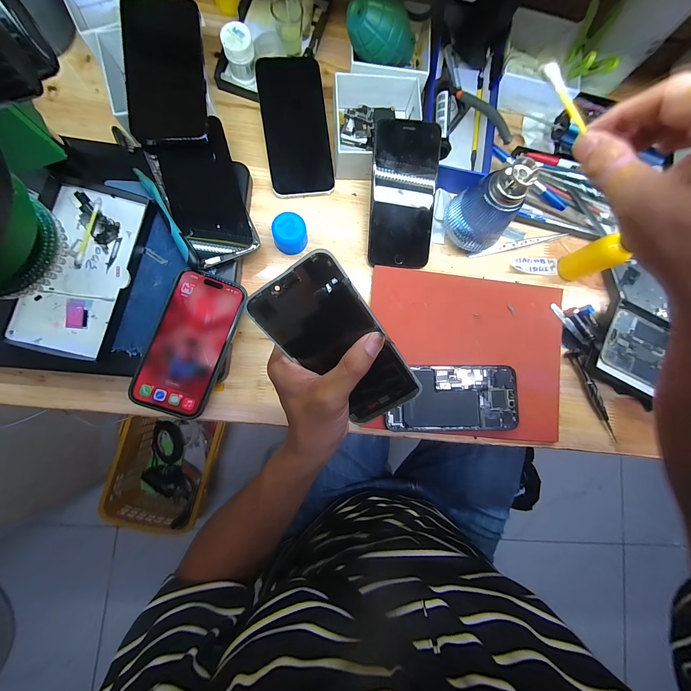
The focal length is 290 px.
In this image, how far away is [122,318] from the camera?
0.991ft

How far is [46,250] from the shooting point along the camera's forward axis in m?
0.187

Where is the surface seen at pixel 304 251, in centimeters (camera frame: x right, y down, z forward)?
(-5.0, -11.5, 35.6)

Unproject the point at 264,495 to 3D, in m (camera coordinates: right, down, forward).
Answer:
(-0.072, 0.135, 0.261)

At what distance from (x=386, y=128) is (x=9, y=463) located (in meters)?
0.728

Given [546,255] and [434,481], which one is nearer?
[546,255]

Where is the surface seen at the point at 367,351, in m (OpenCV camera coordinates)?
(0.016, 0.005, 0.220)

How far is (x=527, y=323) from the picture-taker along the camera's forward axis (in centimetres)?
36.7

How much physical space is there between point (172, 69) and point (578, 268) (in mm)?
522

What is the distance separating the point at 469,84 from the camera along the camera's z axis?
405 millimetres

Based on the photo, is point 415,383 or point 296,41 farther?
point 296,41

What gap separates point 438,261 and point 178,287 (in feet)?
1.000

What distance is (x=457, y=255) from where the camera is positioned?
37.8 centimetres

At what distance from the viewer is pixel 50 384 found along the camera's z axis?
0.314 m

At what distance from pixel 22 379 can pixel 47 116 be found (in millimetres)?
302

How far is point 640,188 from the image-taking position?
6.43 inches

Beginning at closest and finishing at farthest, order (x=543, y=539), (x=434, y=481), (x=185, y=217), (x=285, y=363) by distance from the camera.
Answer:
(x=285, y=363), (x=185, y=217), (x=434, y=481), (x=543, y=539)

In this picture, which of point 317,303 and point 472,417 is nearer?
point 317,303

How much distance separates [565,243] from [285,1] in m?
0.451

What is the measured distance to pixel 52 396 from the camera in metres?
0.311

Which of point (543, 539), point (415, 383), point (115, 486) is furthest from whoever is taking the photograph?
point (543, 539)

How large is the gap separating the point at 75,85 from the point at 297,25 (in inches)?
10.73

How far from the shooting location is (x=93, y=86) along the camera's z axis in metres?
0.346
